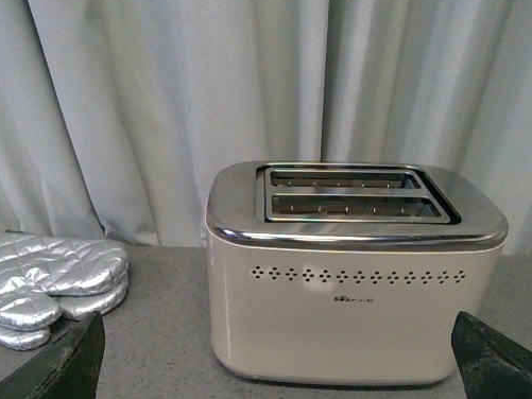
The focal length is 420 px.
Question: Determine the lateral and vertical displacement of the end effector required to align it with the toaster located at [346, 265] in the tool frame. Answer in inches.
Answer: right by 3.0, down by 4.7

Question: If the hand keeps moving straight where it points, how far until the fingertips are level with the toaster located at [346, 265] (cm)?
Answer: 19.1

